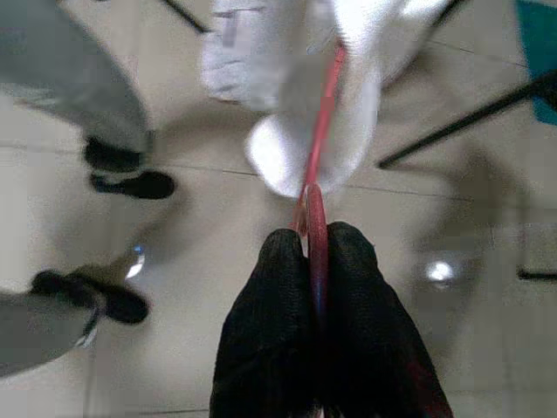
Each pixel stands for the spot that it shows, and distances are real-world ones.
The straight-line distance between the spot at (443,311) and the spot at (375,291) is 99.9 cm.
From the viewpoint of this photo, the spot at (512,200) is 109.3 cm away.
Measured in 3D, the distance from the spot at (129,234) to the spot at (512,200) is 111.4 cm.
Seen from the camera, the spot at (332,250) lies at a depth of 7.8 cm.
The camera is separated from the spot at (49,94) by 32.4 cm.
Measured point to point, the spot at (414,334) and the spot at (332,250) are 2.3 cm apart.
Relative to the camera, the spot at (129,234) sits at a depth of 73.8 cm.
